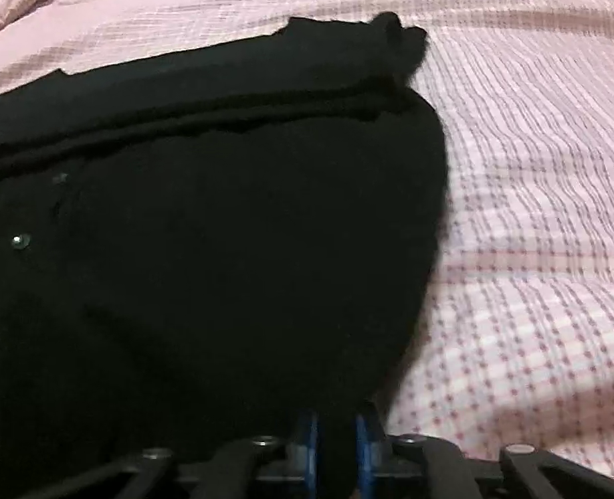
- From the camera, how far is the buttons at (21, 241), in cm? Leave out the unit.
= 24.4
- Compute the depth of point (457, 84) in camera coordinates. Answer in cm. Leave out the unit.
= 32.4
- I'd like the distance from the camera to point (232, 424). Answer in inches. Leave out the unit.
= 6.3
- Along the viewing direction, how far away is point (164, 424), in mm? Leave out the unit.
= 163
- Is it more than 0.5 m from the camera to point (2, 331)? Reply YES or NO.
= NO.
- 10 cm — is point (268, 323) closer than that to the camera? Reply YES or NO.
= NO.
